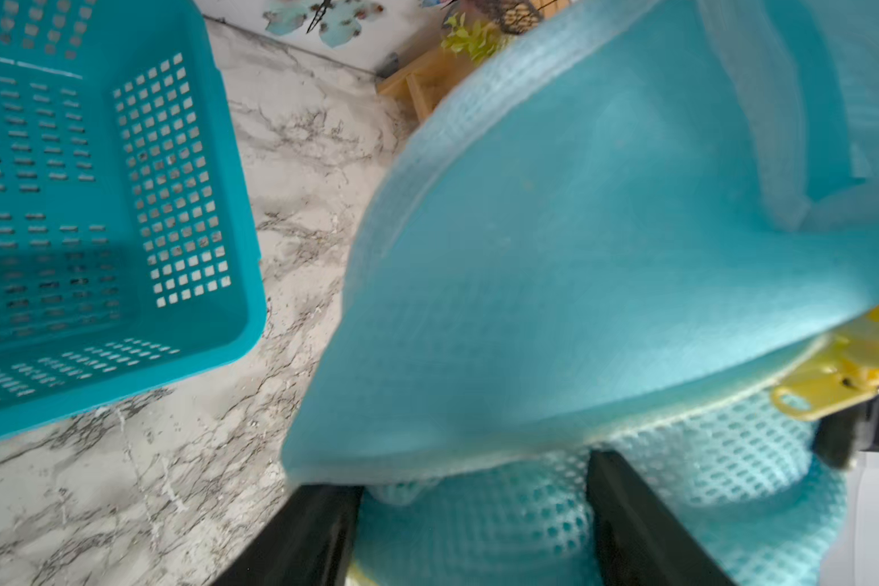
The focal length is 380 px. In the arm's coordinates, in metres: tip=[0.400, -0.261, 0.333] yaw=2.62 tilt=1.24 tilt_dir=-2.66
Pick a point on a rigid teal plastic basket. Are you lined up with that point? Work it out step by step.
Rigid teal plastic basket: at (67, 139)
Where the gripper would land if lowered straight down: (470, 468)
Error right in the picture ≈ -0.068 m
Error up in the picture ≈ 0.201 m
Picture right, in the arm's axes = (cos(yaw), sin(yaw)) = (cos(2.62), sin(2.62)) = (-0.867, 0.498)
Picture up, in the arm's axes = (-sin(yaw), cos(yaw)) = (-0.498, -0.867)
Move = error right × picture right + error up × picture up = -0.068 × (-0.867, 0.498) + 0.201 × (-0.498, -0.867) = (-0.041, -0.208) m
Goal = tip + move = (0.400, -0.261) + (-0.041, -0.208) = (0.359, -0.469) m
Length of the move = √((-0.041)² + (-0.208)²) = 0.212 m
Lined up (within 0.02 m)? 0.212 ≥ 0.02, so no
